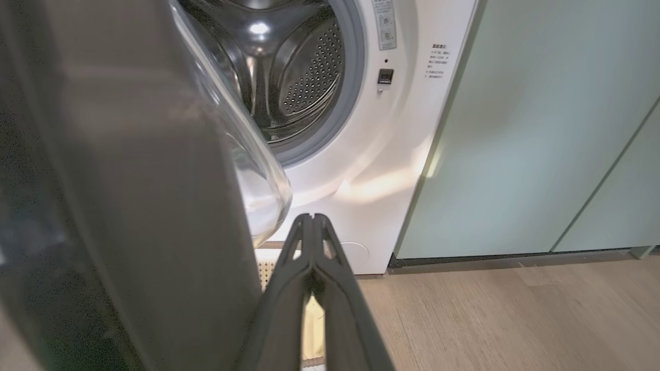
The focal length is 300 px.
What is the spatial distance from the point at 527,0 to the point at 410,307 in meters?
0.61

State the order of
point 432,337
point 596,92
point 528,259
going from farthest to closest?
point 528,259 → point 432,337 → point 596,92

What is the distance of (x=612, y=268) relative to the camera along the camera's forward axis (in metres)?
0.87

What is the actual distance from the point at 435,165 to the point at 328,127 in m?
0.20

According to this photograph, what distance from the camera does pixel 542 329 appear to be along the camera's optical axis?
2.234ft

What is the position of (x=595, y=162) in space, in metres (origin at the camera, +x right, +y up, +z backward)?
(0.530, 0.045, -0.597)

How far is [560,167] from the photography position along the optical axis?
58.7 centimetres

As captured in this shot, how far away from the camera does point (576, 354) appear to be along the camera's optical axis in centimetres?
63.7

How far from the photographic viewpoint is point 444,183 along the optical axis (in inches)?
22.25

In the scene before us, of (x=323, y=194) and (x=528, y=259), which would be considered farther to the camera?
(x=528, y=259)

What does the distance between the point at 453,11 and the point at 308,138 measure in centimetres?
26.7

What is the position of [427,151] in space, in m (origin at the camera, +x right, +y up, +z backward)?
(0.166, 0.058, -0.512)

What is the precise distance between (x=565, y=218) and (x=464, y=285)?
0.906 ft

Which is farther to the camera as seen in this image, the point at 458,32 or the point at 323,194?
the point at 323,194

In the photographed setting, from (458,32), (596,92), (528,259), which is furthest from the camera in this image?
(528,259)

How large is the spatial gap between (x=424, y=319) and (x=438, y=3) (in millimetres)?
606

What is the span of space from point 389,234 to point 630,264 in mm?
828

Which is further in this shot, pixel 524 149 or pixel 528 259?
pixel 528 259

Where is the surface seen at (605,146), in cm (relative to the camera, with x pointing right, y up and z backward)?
(53.1, 7.6, -57.4)

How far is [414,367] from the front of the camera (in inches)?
22.68

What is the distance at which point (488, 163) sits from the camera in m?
0.55

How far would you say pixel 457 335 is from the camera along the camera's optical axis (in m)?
0.64

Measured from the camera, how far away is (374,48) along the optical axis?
0.41 m
